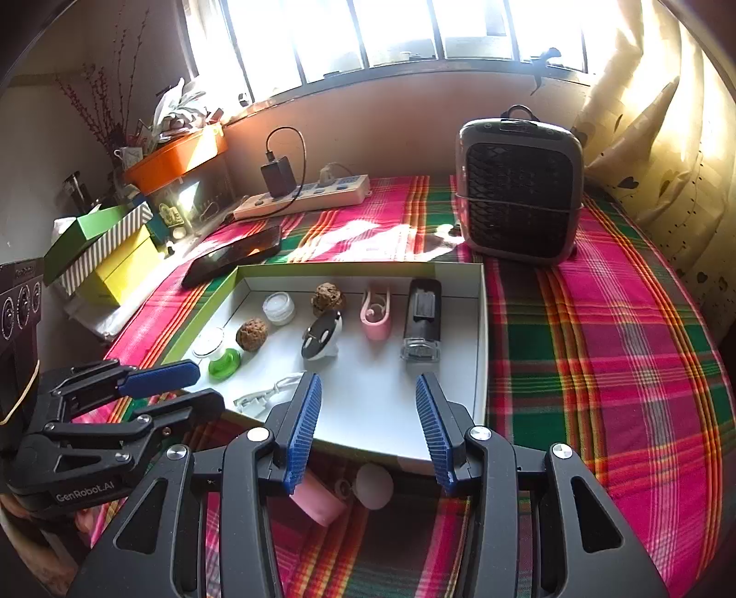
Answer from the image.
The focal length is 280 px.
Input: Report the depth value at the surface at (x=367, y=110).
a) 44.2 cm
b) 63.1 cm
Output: a
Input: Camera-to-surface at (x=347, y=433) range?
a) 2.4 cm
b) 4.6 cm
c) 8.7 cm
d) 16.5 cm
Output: d
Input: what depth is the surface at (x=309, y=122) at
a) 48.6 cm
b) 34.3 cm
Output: a
